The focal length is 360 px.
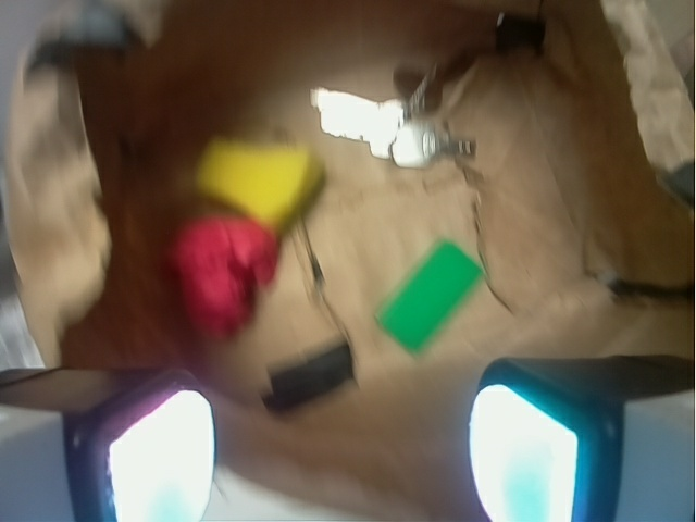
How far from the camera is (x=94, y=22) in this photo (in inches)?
4.33

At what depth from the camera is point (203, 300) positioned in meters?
0.169

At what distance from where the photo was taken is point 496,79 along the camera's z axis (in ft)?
0.686

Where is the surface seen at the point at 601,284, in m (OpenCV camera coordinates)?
(0.141, 0.009, 0.178)

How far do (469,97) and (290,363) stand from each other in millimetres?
189

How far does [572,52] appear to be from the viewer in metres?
0.163

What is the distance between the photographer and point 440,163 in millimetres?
211

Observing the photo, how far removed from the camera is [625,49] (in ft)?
0.355

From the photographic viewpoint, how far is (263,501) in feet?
0.639

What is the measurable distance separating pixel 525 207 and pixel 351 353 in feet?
0.437

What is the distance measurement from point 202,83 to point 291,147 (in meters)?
0.061

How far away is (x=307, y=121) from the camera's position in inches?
8.45

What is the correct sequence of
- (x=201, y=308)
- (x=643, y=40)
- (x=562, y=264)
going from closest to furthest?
(x=643, y=40), (x=201, y=308), (x=562, y=264)

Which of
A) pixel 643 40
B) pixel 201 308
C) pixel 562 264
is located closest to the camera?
pixel 643 40

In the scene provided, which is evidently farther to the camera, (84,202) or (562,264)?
(562,264)

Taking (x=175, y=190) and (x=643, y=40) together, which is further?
(x=175, y=190)

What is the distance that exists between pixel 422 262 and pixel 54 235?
0.164 m

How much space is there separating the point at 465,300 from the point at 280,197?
0.118 m

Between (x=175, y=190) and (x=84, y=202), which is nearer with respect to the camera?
(x=84, y=202)

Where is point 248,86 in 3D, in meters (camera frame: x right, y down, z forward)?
(-0.048, -0.106, 0.207)

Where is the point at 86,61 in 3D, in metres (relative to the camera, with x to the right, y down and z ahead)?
(-0.086, -0.072, 0.117)

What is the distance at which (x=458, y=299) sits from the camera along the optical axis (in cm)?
19.4

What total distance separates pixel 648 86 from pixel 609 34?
0.076ft
